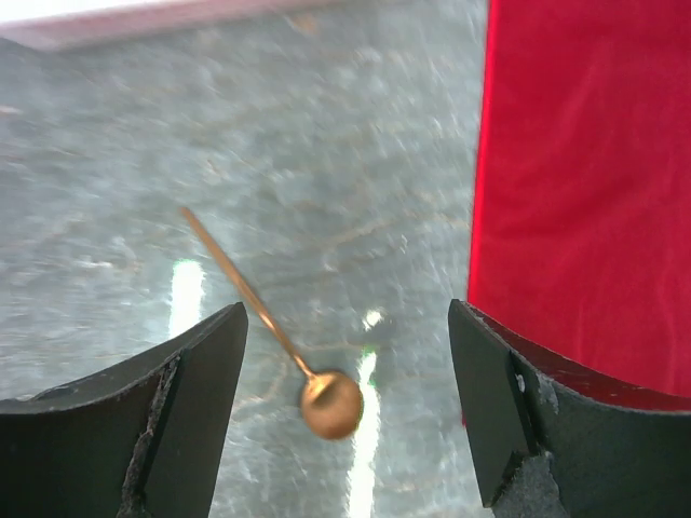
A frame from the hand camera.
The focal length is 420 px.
The off-center distance of the spoon at column 332, row 398 from the gripper centerline is 13 mm left.
Depth-wise, along the approach, the spoon at column 332, row 398 lies in front of the fingers by 43 mm.
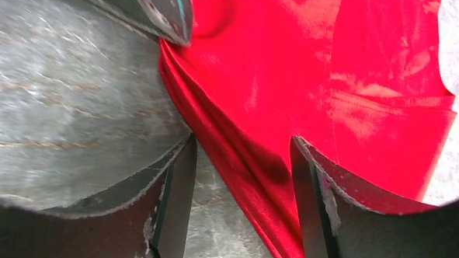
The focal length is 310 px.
The off-center distance of the red cloth at column 314, row 47 from the gripper centerline is 48 mm right.
Depth-wise, along the approach, the red cloth at column 314, row 47 lies in front of the fingers by 81 mm.
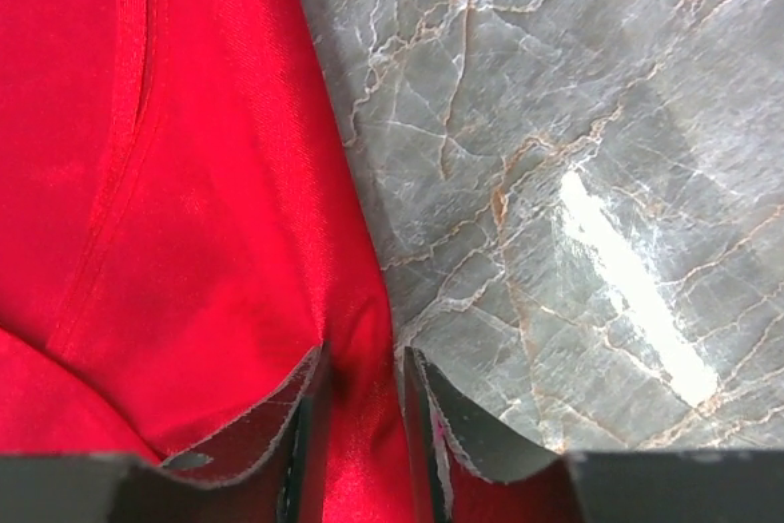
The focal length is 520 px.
The off-center distance of the red cloth at column 158, row 234 from the gripper centerline is 68 mm left.
Depth-wise, along the approach, the red cloth at column 158, row 234 lies in front of the fingers by 41 mm.
